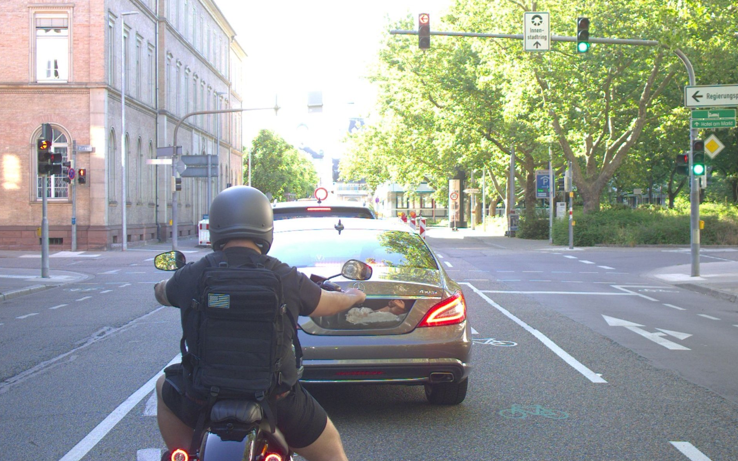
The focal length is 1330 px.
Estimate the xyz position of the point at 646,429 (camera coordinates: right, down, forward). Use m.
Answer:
(1.97, 1.41, 9.50)

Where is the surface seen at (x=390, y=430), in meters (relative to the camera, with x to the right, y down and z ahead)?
(0.15, 1.37, 9.22)

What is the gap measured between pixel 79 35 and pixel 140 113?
18.1 ft

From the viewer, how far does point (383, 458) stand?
8.13 metres

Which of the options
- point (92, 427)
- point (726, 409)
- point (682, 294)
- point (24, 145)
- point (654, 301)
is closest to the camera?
point (92, 427)

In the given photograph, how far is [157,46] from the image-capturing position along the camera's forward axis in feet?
188

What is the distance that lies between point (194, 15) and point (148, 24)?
12816 mm

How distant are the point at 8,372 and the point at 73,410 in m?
2.92

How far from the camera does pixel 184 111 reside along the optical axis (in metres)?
63.7

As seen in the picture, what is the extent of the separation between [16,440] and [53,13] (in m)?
41.5

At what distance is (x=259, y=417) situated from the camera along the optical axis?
4.85 meters

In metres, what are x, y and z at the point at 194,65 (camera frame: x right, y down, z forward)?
(-8.79, -8.24, 67.11)

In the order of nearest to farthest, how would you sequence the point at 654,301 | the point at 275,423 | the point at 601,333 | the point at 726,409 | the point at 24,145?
the point at 275,423
the point at 726,409
the point at 601,333
the point at 654,301
the point at 24,145

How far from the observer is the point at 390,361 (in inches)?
357

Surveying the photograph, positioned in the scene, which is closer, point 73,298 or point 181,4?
point 73,298

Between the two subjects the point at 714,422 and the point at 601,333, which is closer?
the point at 714,422

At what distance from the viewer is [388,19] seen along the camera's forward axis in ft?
247

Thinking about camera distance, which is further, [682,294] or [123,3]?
[123,3]

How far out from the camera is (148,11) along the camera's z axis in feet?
181

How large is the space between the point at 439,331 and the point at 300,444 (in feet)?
13.9

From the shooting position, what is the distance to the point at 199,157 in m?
64.8

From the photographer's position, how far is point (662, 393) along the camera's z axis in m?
11.3

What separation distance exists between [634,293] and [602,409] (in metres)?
15.1
